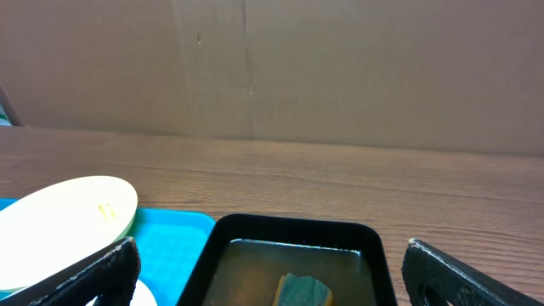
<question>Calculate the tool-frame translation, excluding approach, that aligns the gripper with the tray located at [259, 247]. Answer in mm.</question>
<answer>Left 13 mm, then down 175 mm.</answer>
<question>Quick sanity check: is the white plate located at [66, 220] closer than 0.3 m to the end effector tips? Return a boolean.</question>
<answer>False</answer>
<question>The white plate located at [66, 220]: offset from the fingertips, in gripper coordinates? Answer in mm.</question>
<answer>Left 286 mm, then down 175 mm, then forward 234 mm.</answer>
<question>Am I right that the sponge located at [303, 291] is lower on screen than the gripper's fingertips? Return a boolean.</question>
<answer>True.</answer>
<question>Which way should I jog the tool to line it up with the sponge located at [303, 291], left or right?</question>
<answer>Right.</answer>
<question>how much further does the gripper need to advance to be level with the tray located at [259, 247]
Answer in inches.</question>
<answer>7.3 in.</answer>
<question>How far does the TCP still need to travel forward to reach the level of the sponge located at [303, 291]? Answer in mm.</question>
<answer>103 mm.</answer>
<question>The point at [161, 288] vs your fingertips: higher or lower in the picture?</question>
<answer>Lower.</answer>
